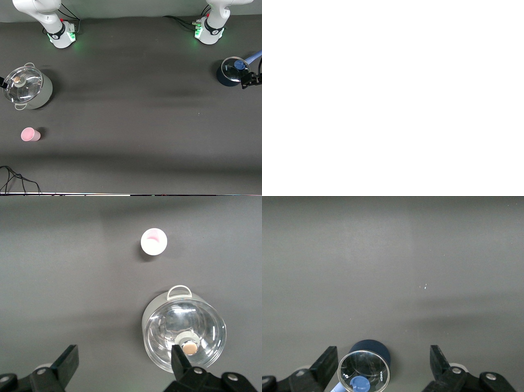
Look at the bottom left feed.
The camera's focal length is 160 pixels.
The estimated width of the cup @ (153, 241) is 0.079 m.
